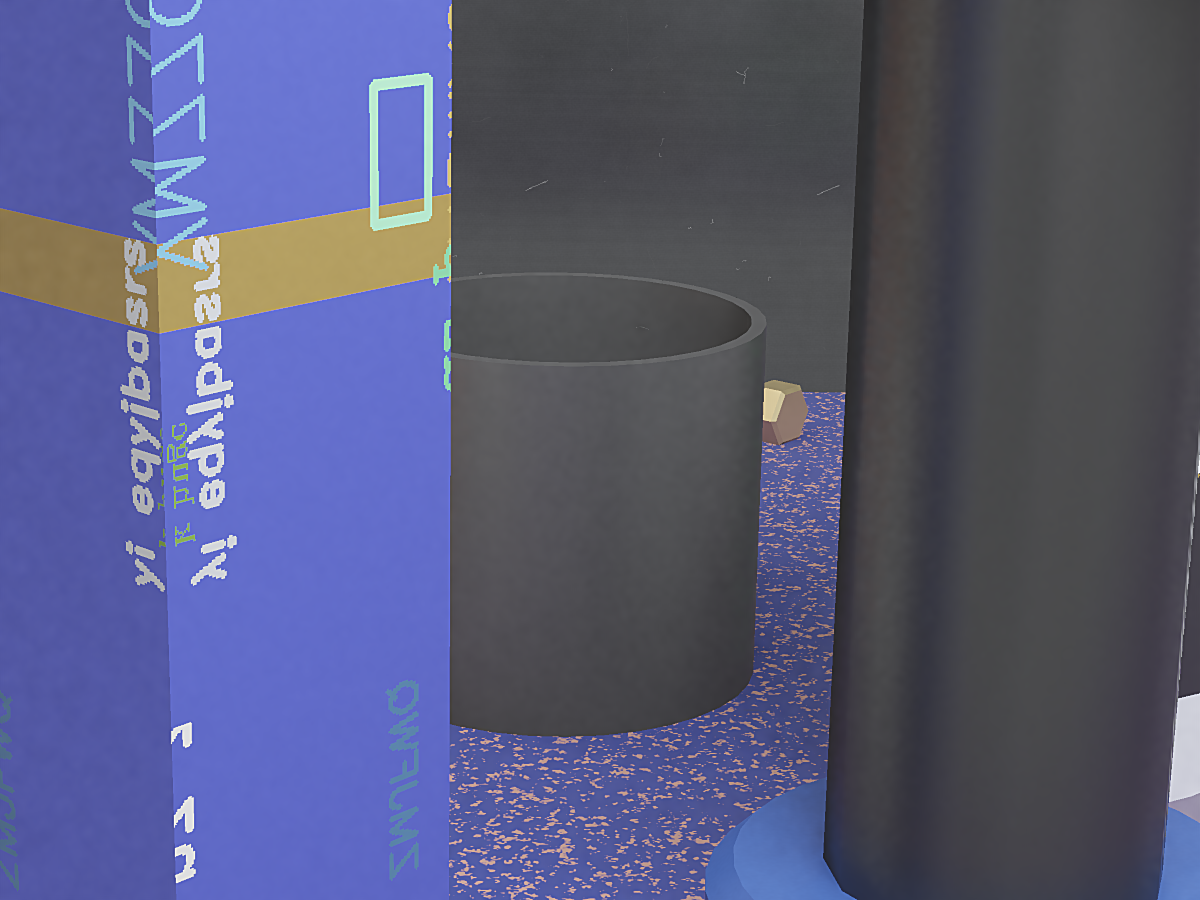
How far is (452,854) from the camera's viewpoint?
448 mm

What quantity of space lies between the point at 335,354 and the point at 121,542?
0.097 feet

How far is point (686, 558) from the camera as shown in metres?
0.499

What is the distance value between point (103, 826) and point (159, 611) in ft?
0.096

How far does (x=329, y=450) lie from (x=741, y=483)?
0.811ft

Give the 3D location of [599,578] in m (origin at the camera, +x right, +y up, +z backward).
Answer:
(0.000, -0.025, -0.492)

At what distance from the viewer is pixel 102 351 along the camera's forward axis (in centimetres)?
25.4

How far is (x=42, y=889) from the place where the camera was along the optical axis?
281 mm

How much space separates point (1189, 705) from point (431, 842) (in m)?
0.187

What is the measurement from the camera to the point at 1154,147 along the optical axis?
1.036 ft

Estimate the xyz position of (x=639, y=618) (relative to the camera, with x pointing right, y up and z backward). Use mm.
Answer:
(8, -33, -497)

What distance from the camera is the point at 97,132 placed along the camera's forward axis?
24.8cm

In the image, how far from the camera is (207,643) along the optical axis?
0.854 feet

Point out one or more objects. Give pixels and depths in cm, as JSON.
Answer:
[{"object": "mug", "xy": [601, 501], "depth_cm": 48.7}]

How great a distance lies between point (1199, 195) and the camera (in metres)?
0.323

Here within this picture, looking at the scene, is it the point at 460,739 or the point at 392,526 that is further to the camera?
the point at 460,739

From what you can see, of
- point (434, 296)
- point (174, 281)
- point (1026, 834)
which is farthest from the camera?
point (1026, 834)

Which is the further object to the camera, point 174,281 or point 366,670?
point 366,670
